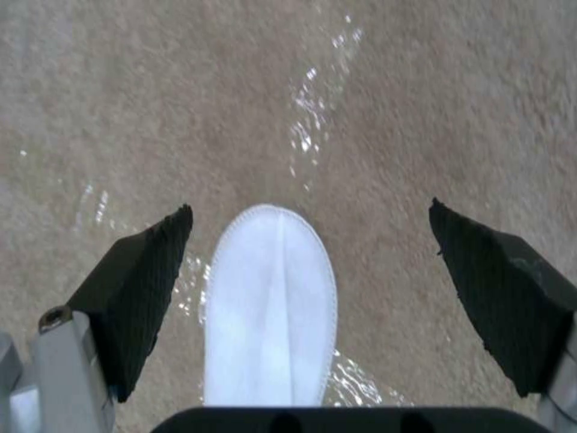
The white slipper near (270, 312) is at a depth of 9 inches.
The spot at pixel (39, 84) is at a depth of 12 inches.
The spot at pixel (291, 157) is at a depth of 9 inches.
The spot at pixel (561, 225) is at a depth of 8 inches.
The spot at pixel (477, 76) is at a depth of 8 inches.
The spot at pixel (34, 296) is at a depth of 12 inches.
